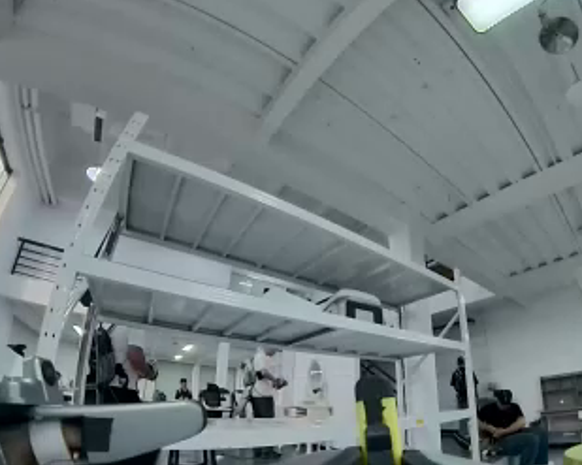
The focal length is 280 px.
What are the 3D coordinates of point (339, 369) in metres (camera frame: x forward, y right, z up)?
(3.885, 0.659, -2.041)

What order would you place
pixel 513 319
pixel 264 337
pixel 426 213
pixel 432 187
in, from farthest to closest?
1. pixel 513 319
2. pixel 426 213
3. pixel 432 187
4. pixel 264 337

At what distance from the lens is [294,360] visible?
193.76 inches

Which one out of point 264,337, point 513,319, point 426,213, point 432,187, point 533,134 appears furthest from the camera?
point 513,319

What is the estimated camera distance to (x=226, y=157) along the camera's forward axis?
2.160 metres

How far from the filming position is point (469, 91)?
155.2 cm

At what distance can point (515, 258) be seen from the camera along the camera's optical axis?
9.529 feet

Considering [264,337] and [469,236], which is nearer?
[264,337]

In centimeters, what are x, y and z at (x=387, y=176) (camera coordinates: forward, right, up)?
(230.6, 76.4, 49.1)

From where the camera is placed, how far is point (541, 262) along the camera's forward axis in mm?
2835

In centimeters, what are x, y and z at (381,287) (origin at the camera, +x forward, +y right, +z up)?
(173.6, 57.0, -33.8)

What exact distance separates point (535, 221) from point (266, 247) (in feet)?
8.999

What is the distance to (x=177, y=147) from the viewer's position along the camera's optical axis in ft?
7.248

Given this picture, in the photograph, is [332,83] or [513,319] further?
[513,319]

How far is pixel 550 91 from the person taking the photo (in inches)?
52.30

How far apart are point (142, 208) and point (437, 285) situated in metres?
1.645

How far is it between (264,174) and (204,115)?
0.590 m

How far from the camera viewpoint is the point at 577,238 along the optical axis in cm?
228.7

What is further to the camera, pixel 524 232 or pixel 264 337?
pixel 524 232

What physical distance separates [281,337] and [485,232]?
2.514 m

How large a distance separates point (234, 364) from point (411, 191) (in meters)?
5.639

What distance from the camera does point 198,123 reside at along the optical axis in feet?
6.770

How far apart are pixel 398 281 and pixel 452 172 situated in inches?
45.64
